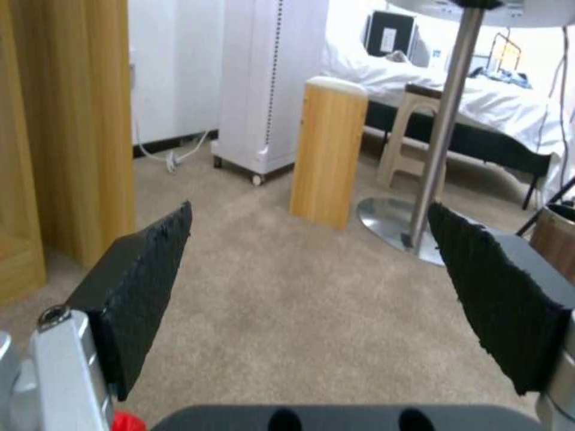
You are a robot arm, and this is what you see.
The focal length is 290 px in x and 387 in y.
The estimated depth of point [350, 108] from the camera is 41.8 inches.
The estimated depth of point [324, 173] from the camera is 44.9 inches.
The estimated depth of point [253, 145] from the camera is 53.7 inches.
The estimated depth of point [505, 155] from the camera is 75.2 inches.
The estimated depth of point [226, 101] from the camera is 54.5 inches.
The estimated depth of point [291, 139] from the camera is 61.3 inches.
